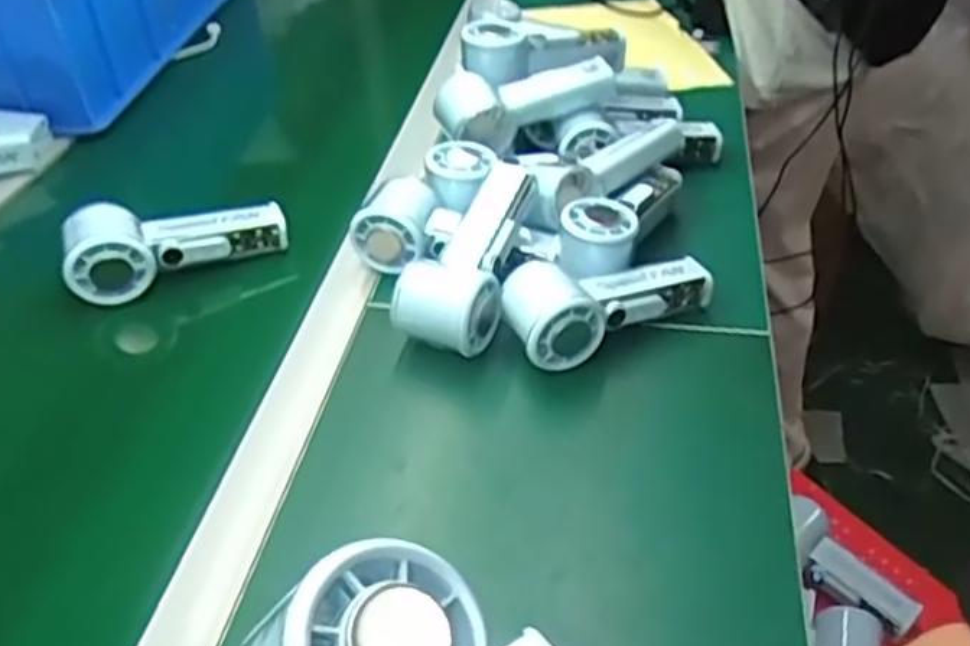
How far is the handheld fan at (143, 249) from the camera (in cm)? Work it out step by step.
Edges: (62, 248), (287, 248)
Real span: about 17.0 cm
Span in pixels = 287 - 62 = 225 px
Focal length: about 900 px
Distance = focal length * real span / span in pixels = 900 * 17.0 / 225 = 68.0 cm
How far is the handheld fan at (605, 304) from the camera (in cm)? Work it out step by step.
Edges: (501, 305), (710, 299)
Real span: about 14.7 cm
Span in pixels = sqrt((710 - 501)^2 + (305 - 299)^2) = 209 px
Distance = focal length * real span / span in pixels = 900 * 14.7 / 209 = 63.3 cm
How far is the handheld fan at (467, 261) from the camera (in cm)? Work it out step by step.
Edges: (498, 162), (450, 350)
Real span: about 14.1 cm
Span in pixels = sqrt((498 - 450)^2 + (350 - 162)^2) = 194 px
Distance = focal length * real span / span in pixels = 900 * 14.1 / 194 = 65.4 cm
